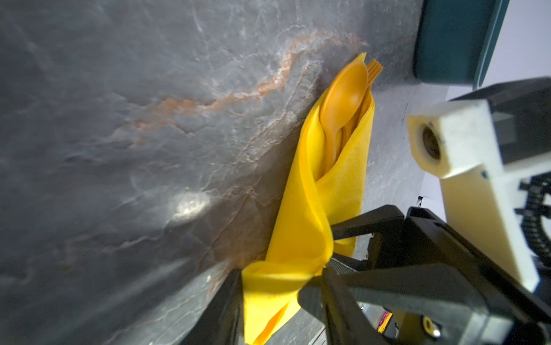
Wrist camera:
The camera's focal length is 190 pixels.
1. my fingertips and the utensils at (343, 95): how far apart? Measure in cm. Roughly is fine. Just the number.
11
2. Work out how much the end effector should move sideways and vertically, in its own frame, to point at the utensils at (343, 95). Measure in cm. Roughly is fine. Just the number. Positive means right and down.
(5, -7)
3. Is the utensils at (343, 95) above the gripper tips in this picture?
yes
